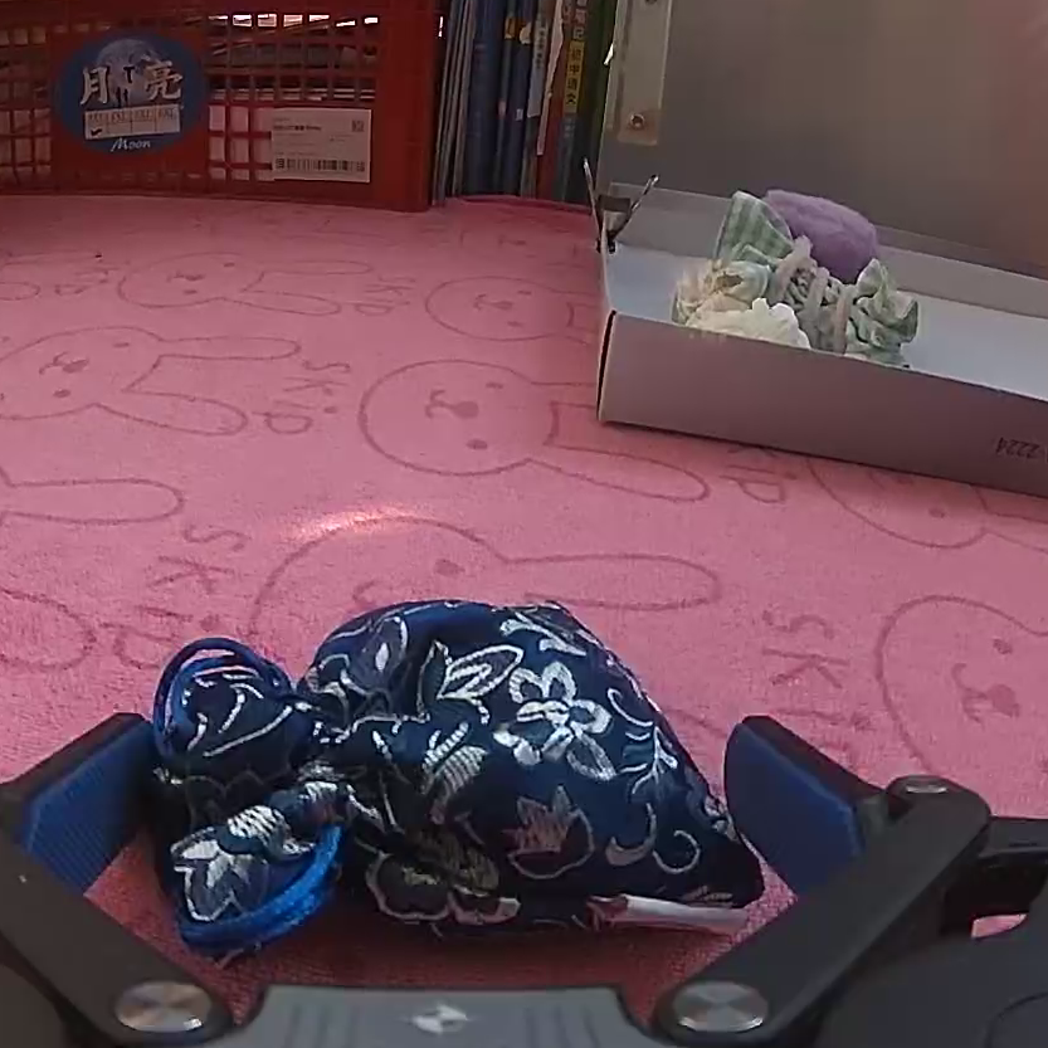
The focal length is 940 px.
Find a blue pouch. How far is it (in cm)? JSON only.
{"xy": [447, 775], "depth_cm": 11.8}
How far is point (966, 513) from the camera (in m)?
0.254
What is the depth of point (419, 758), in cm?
12.0
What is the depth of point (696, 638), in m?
0.200
